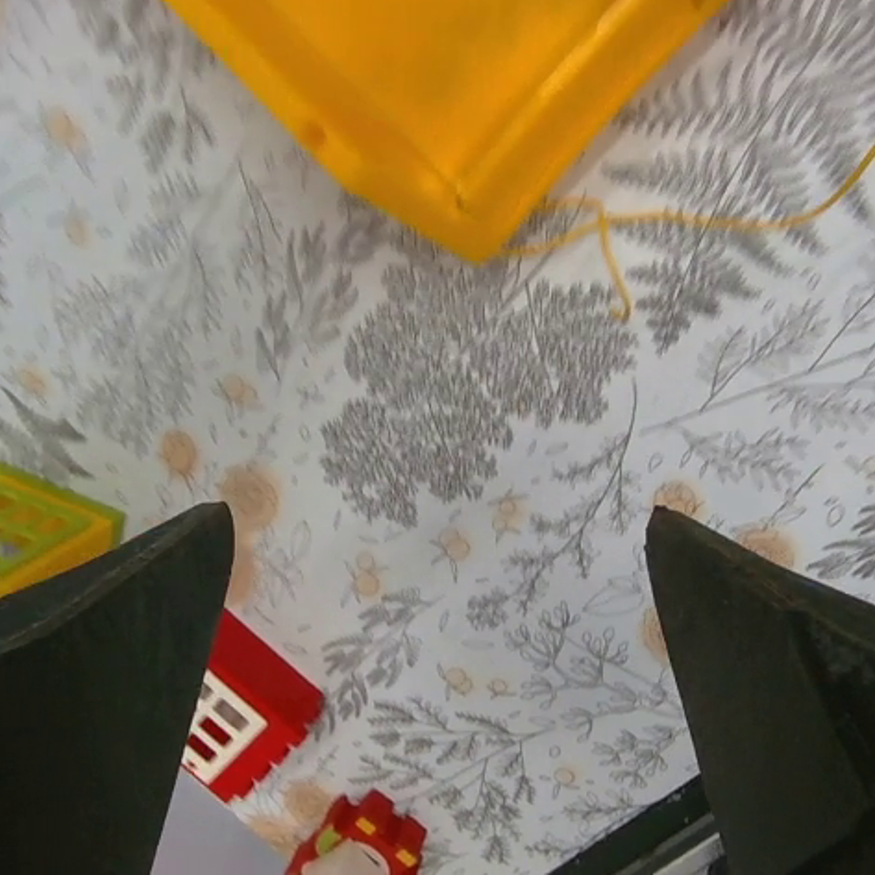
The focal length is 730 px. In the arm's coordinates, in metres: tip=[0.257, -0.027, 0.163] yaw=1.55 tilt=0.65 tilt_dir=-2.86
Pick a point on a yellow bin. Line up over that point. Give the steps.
Yellow bin: at (446, 102)
Where the gripper would land: (527, 388)
Gap right in the image ≈ -0.032 m
Gap up in the image ≈ 0.106 m
Image right, in the arm's axes = (cos(yaw), sin(yaw)) = (cos(1.55), sin(1.55)) = (0.021, 1.000)
Image up, in the arm's axes = (-sin(yaw), cos(yaw)) = (-1.000, 0.021)
Move = gap right · image right + gap up · image up = -0.032 · (0.021, 1.000) + 0.106 · (-1.000, 0.021) = (-0.107, -0.030) m
Target = tip + move = (0.257, -0.027) + (-0.107, -0.030) = (0.150, -0.057) m
Length of the move = √((-0.107)² + (-0.030)²) = 0.111 m
Lined up before the move (within 0.02 m)? 0.111 ≥ 0.02, so no
